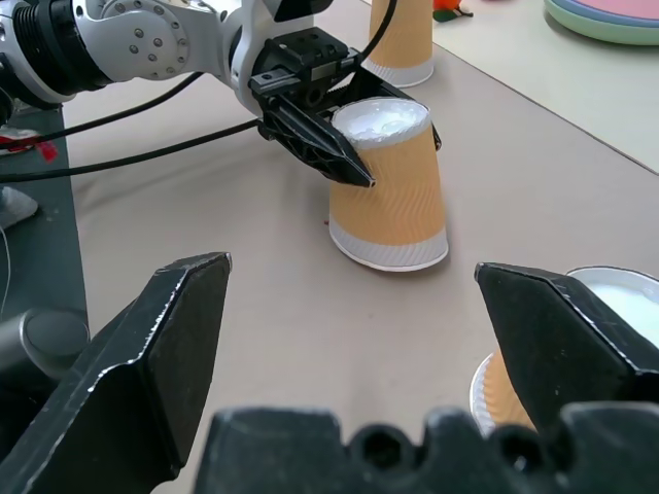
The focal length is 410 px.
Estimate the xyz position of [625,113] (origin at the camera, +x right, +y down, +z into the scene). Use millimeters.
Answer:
(250, -109, 334)

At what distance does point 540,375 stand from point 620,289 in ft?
0.307

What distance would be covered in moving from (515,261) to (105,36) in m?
0.293

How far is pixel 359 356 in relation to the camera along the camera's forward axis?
222 millimetres

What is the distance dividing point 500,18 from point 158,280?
53.8 cm

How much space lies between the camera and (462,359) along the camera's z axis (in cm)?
21.5

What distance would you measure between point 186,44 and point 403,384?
0.814 ft

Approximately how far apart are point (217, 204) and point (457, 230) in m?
0.174

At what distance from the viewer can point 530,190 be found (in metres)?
0.289

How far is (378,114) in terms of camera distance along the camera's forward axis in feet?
0.732

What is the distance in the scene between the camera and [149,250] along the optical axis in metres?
0.286

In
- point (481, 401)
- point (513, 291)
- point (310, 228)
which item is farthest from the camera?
point (310, 228)

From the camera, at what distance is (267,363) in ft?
0.737

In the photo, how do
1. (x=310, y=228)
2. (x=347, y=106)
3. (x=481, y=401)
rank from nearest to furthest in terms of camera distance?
1. (x=481, y=401)
2. (x=347, y=106)
3. (x=310, y=228)

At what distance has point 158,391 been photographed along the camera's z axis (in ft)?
0.197

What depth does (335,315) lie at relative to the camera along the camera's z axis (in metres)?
0.240

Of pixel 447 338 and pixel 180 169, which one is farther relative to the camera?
pixel 180 169

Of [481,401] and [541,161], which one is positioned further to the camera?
[541,161]

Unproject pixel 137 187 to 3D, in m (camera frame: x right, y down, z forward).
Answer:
(-0.151, -0.046, 0.328)

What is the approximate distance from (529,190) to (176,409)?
0.946 ft

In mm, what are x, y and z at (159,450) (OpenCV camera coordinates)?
(-27, 33, 65)

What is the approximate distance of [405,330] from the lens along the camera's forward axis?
229mm

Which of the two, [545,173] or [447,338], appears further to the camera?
[545,173]
